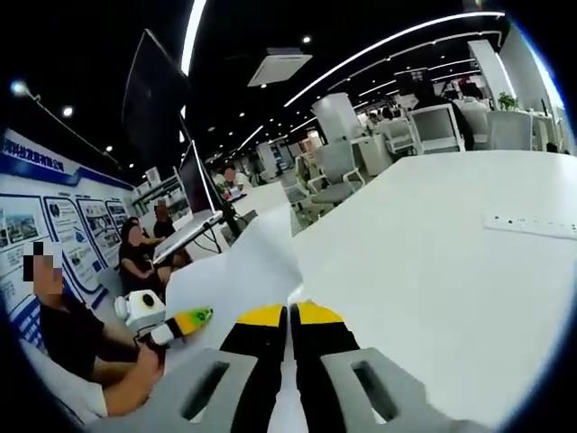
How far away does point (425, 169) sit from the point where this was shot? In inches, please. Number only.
21.8
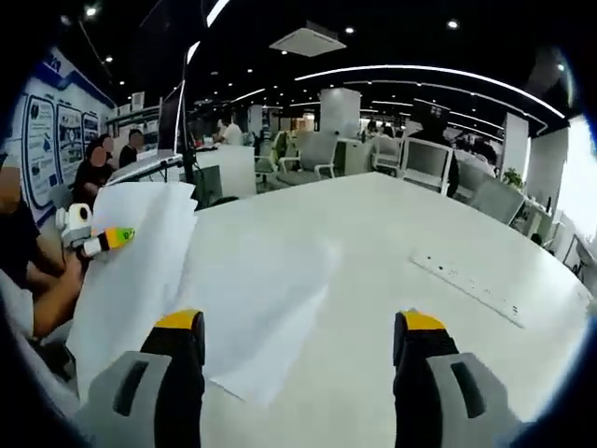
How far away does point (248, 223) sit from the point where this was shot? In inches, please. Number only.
16.7
